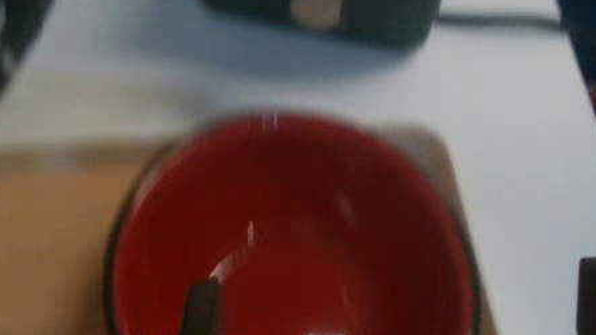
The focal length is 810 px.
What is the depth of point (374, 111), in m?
0.45
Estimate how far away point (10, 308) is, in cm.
37.6
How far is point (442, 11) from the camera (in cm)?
49.2
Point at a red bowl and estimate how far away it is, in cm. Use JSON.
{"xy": [332, 247], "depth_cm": 39.3}
